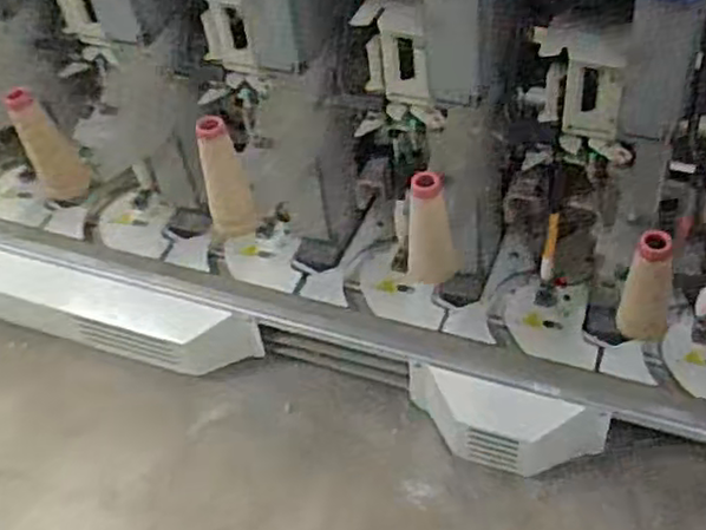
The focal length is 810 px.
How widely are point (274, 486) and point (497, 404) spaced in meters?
0.486

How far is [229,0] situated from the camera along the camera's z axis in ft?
4.443

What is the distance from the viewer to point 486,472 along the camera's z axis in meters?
1.533

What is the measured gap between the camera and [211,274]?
68.22 inches

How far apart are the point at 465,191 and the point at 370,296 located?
0.343 m

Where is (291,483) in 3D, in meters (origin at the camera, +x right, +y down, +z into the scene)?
(-0.121, 0.437, 1.669)

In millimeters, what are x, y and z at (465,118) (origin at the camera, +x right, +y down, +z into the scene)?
(181, -235, 1279)

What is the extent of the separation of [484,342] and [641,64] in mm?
667

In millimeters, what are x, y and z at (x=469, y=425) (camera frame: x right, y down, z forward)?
(225, 308, 1558)

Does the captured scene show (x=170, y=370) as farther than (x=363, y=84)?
Yes

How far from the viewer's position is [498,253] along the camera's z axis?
5.111 ft

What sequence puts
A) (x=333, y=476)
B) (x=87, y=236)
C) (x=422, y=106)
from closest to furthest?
1. (x=422, y=106)
2. (x=333, y=476)
3. (x=87, y=236)

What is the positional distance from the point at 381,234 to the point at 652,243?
0.731 metres

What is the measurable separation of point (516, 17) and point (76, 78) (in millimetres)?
889

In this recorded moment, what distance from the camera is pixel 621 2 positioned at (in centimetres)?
103.6

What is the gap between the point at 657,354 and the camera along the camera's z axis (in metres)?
1.437

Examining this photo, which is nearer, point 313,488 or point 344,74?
point 344,74

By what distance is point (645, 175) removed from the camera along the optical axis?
1147 mm

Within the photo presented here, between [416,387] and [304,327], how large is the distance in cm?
26.7

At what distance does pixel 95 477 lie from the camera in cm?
168.2

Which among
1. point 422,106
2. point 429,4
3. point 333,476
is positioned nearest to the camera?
point 429,4

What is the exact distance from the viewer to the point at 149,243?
1.797 meters

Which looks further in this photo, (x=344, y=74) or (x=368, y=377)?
(x=368, y=377)
